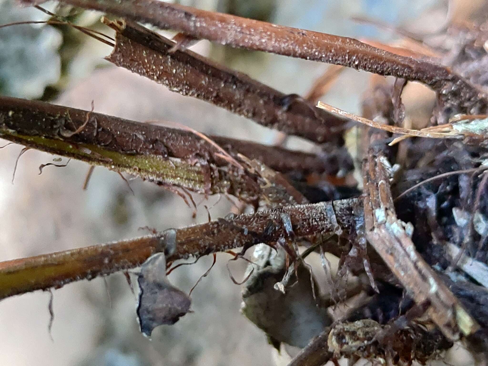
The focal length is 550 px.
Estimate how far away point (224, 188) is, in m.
0.052
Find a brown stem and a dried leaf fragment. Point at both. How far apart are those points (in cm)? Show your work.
Brown stem: at (218, 85), depth ≈ 5.1 cm
Dried leaf fragment: at (158, 297), depth ≈ 3.9 cm
Gap in the image plane ≈ 1.8 cm
Depth gap = 5.1 − 3.9 = 1.2 cm
Straight-line distance = √(gap in the image plane² + depth gap²) = √(1.8² + 1.2²) = 2.2 cm
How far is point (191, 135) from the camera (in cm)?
5.2
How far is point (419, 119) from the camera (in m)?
0.059
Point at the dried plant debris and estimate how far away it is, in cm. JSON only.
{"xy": [280, 306], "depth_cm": 5.2}
